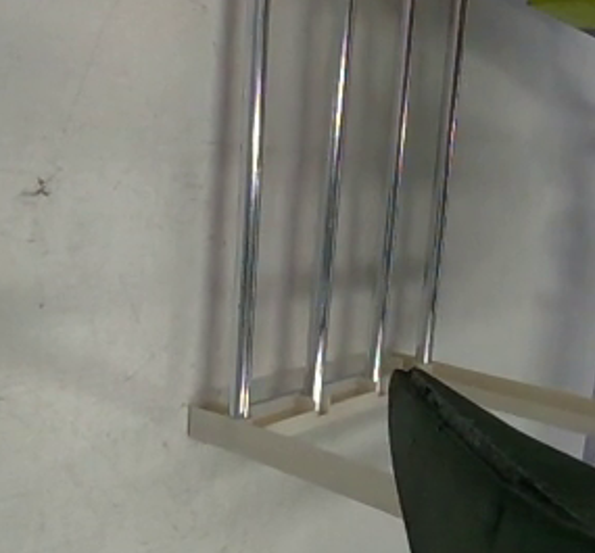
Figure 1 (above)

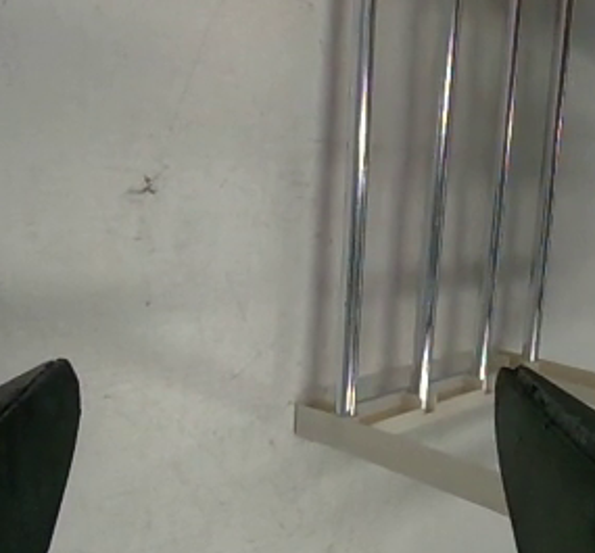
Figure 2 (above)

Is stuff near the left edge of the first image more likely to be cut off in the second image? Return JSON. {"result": "no"}
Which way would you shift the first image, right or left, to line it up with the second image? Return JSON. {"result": "right"}
